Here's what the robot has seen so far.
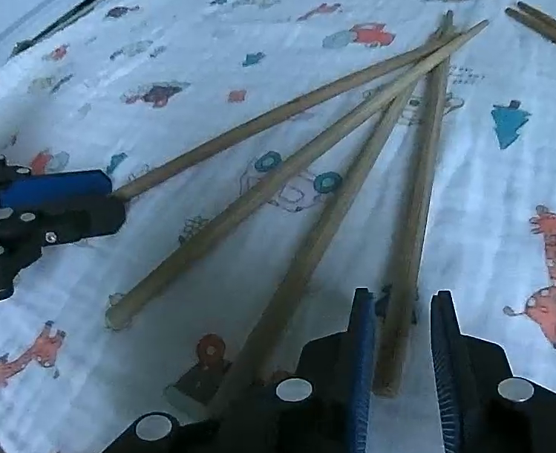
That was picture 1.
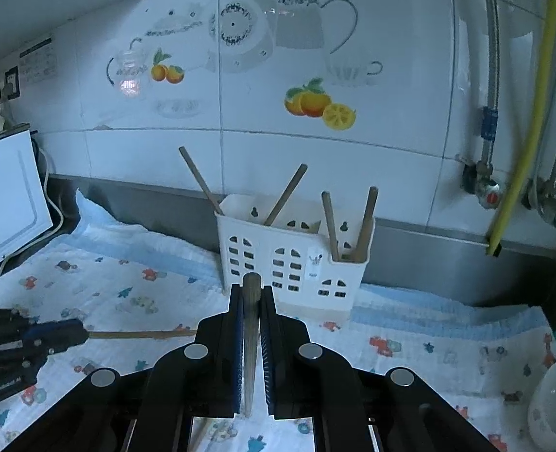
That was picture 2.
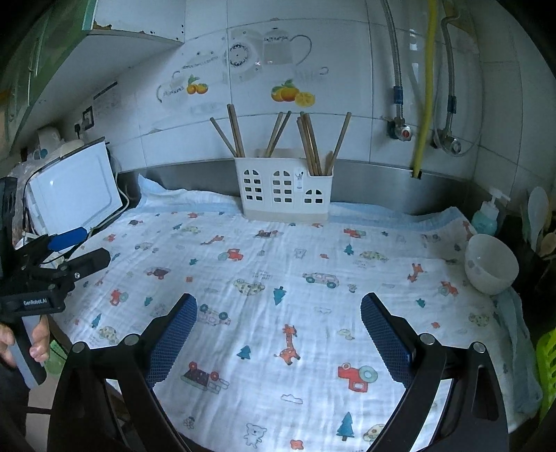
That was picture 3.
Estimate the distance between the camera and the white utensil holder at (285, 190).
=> 16.3 inches
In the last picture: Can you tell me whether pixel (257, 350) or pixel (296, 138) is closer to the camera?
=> pixel (257, 350)
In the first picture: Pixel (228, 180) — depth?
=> 8.2 inches
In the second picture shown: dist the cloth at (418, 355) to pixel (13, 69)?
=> 41.9 inches
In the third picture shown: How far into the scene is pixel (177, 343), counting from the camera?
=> 3.3 inches
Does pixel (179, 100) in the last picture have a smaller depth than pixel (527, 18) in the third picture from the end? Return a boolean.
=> false
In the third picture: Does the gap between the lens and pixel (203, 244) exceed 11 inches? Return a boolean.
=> true
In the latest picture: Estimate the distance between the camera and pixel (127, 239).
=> 17.1 inches
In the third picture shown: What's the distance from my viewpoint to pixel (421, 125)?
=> 14.5 inches
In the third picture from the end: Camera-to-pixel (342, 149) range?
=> 7.8 inches
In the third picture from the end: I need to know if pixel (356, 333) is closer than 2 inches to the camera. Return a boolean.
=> false
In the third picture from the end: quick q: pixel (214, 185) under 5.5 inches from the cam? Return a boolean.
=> false
